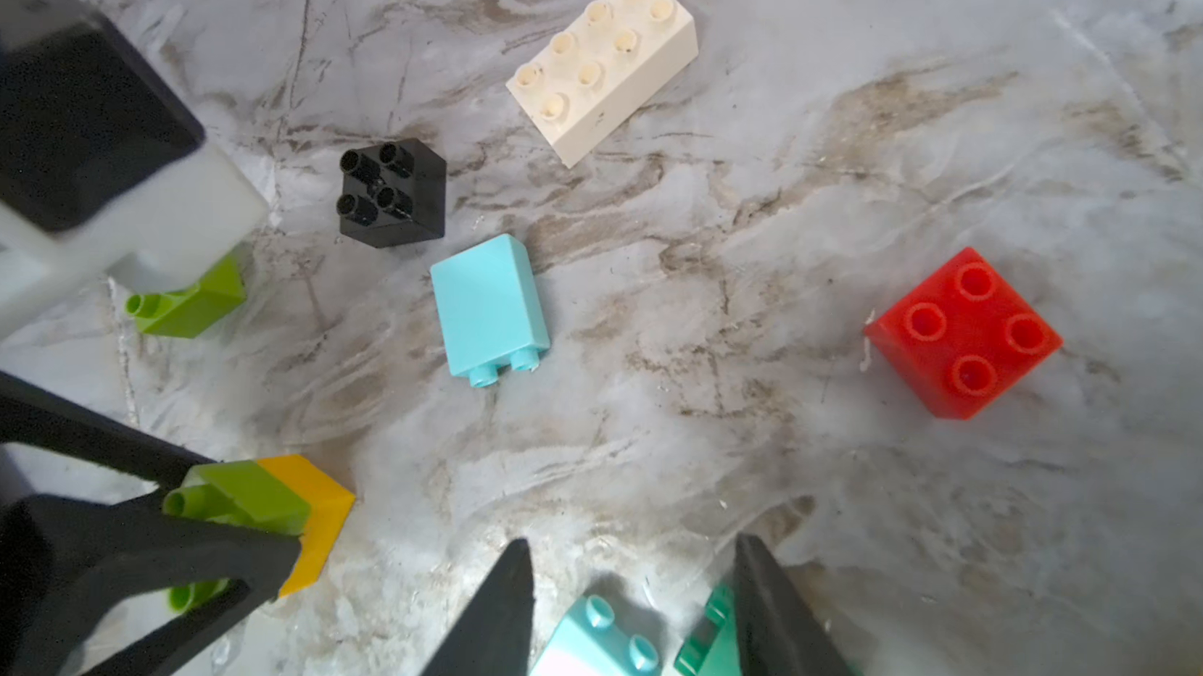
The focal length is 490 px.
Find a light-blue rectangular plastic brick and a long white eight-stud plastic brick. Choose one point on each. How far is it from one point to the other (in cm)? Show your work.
Light-blue rectangular plastic brick: pixel (489, 306), depth ≈ 16.6 cm
Long white eight-stud plastic brick: pixel (601, 61), depth ≈ 17.0 cm
Gap in the image plane ≈ 8.8 cm
Depth gap = 17.0 - 16.6 = 0.4 cm
Total distance = √(gap in the image plane² + depth gap²) = √(8.8² + 0.4²) = 8.8 cm
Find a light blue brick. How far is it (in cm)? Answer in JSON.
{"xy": [590, 672], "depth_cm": 13.8}
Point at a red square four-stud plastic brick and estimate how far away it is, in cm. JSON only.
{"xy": [964, 333], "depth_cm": 12.8}
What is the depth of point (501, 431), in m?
0.172
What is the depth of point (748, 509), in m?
0.150
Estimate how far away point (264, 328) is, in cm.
20.4
